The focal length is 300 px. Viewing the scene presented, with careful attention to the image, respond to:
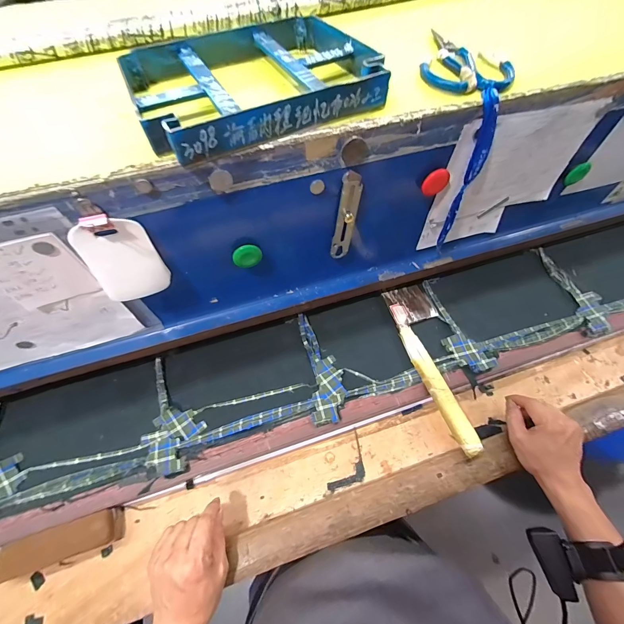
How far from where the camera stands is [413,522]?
4.323 feet

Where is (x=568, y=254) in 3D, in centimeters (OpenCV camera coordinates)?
(60.4, -13.4, 71.6)

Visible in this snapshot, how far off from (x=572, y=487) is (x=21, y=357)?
31.52 inches

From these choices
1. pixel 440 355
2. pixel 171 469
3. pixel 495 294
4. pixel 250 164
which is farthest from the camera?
pixel 495 294

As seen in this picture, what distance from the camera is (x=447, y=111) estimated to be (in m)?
0.343

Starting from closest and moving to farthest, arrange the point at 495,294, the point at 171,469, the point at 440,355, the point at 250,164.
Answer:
the point at 250,164 < the point at 171,469 < the point at 440,355 < the point at 495,294

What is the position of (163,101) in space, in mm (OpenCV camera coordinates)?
(-151, -215, 312)

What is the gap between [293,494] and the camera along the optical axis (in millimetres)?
464

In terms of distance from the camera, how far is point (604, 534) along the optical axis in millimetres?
370

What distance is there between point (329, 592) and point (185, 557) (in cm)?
16.5

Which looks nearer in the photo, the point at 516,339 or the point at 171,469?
the point at 171,469

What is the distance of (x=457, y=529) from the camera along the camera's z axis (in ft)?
4.150

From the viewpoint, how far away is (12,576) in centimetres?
41.0

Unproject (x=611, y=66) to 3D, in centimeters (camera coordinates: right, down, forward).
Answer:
(97.3, -79.5, 98.9)

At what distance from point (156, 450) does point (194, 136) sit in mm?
433

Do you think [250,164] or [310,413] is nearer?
[250,164]

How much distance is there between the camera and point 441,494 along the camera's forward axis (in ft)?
1.419

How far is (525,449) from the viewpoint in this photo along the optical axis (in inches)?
17.00

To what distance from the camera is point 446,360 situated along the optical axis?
533 millimetres

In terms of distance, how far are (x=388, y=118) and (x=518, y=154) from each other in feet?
0.736

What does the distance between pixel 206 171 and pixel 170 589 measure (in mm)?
456

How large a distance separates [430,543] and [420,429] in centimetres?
111.0

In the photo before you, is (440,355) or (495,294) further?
(495,294)
